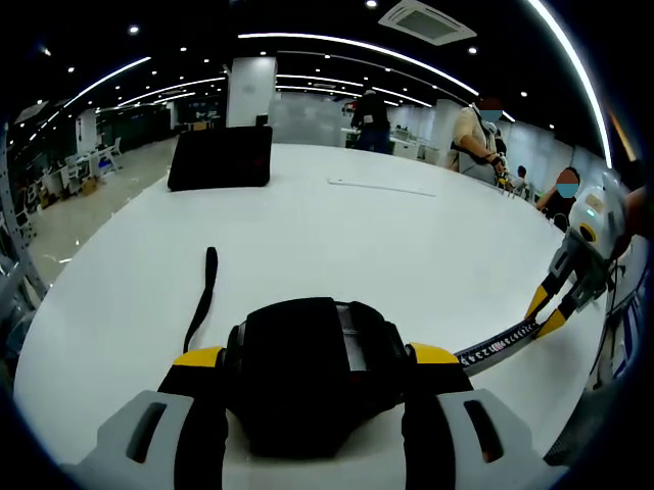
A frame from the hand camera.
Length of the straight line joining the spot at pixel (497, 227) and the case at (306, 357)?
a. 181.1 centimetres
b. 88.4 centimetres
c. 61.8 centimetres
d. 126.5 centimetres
c
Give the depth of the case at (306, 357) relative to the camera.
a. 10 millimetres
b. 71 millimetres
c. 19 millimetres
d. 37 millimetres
b
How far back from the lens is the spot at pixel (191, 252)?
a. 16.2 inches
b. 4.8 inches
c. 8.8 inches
c
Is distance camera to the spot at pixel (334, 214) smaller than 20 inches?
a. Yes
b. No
a
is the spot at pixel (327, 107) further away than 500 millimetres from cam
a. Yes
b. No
a
